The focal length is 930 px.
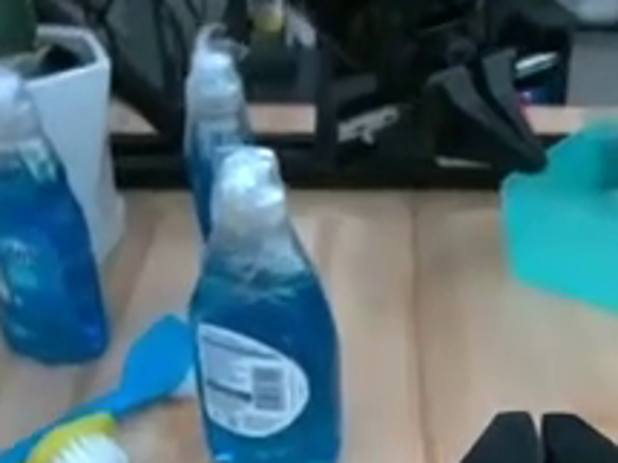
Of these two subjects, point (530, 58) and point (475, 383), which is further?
point (530, 58)

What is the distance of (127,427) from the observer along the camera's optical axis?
510 mm

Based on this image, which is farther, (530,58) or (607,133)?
(607,133)

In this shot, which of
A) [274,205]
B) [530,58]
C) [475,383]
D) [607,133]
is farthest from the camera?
[607,133]

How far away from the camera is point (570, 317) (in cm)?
57.8

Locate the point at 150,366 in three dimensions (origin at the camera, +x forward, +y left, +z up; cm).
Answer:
(51.7, 8.2, -7.3)

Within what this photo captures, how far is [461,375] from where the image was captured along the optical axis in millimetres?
532

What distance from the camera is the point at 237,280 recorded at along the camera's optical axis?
16.13 inches

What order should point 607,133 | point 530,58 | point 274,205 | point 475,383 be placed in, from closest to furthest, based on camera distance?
point 274,205 → point 475,383 → point 530,58 → point 607,133

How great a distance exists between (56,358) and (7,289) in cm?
4.8

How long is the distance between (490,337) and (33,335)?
265mm

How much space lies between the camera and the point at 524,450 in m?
0.090

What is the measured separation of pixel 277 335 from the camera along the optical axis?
1.359 feet

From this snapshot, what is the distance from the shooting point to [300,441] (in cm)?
44.1

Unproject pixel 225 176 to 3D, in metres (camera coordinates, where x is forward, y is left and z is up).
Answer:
(0.400, 0.032, 0.022)

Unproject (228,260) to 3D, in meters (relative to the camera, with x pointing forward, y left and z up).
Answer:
(0.410, 0.032, -0.013)

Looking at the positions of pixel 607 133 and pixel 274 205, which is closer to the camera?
pixel 274 205

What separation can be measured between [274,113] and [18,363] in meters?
0.371

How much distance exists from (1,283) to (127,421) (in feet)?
0.363

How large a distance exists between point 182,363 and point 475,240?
25.6 centimetres

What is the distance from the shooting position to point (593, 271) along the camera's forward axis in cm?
57.9

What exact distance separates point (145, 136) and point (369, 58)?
0.976ft

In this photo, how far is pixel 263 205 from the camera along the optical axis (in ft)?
1.306
